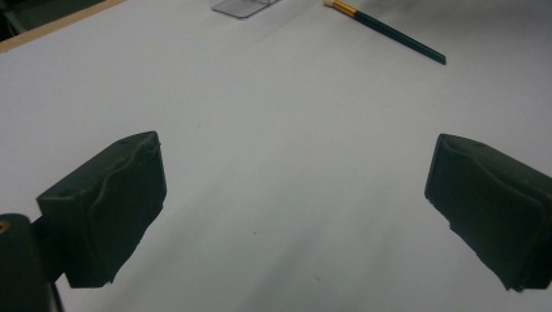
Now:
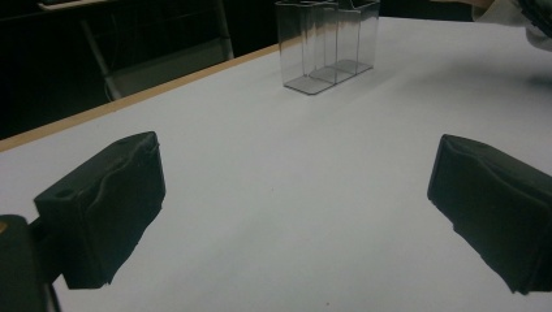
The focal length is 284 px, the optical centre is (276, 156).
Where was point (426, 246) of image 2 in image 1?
[350, 166]
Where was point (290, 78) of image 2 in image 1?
[219, 1]
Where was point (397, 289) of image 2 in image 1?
[321, 210]
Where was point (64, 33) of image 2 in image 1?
out of view
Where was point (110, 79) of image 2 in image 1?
[10, 14]
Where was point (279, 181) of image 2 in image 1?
[206, 116]
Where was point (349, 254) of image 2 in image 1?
[276, 183]
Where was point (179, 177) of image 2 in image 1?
[93, 123]
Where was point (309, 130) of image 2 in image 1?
[239, 59]
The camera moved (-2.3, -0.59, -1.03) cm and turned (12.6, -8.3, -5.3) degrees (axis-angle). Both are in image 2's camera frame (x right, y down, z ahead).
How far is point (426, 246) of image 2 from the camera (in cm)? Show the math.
Same point in image 1: (350, 166)
Lens distortion: small
Corrected for the turn = (350, 166) rotated by (-12.6, 8.3, 5.3) degrees = (395, 242)
Shift in x = 395 - 426 = -31 px
Pixels from centre = 395 - 276 = 119 px
Depth = (focal length * move right - pixels from centre * move ahead) / shift = (284 * (-2.3) - 119 * (-1.03)) / (-31) = (-653.2 - (-122.57)) / (-31) = -530.63 / (-31) = 17.1 cm
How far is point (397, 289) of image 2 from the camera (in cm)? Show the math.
Same point in image 1: (321, 210)
Lens distortion: small
Corrected for the turn = (321, 210) rotated by (-12.6, 8.3, 5.3) degrees = (361, 288)
Shift in x = 361 - 397 = -36 px
Pixels from centre = 361 - 276 = 85 px
Depth = (focal length * move right - pixels from centre * move ahead) / shift = (284 * (-2.3) - 85 * (-1.03)) / (-36) = (-653.2 - (-87.55)) / (-36) = -565.65 / (-36) = 15.7 cm
